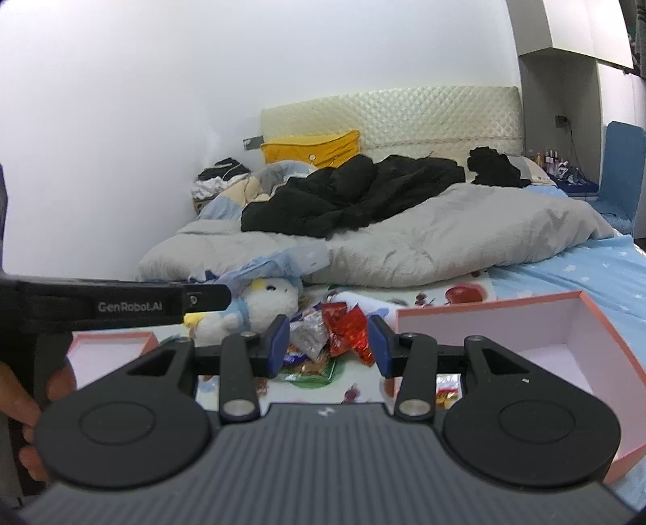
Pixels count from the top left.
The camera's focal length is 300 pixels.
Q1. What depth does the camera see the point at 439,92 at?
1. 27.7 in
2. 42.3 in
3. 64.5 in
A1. 3. 64.5 in

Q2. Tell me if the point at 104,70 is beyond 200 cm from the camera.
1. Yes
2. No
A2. 2. No

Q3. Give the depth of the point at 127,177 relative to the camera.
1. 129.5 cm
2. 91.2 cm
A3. 1. 129.5 cm

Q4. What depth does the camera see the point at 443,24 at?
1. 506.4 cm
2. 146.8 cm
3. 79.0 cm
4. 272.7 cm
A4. 2. 146.8 cm

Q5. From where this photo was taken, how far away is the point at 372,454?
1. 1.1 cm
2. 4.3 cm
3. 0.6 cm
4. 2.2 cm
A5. 2. 4.3 cm

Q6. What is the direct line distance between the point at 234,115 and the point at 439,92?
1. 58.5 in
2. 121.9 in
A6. 1. 58.5 in

